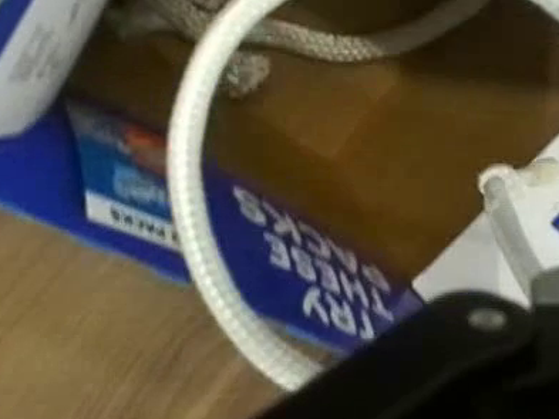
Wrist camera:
camera-to-surface at (2,226) distance - 57.1 cm
distance from camera to the surface at (261,308) - 33.8 cm
the surface at (515,70)-the surface at (134,132) closer to camera - the surface at (134,132)
point-to-point distance the surface at (107,141)–the surface at (261,308) - 7.6 cm
viewer distance to the surface at (337,294) - 38.0 cm
the surface at (107,141) z distance from camera - 35.8 cm
the surface at (322,264) range from camera - 39.3 cm
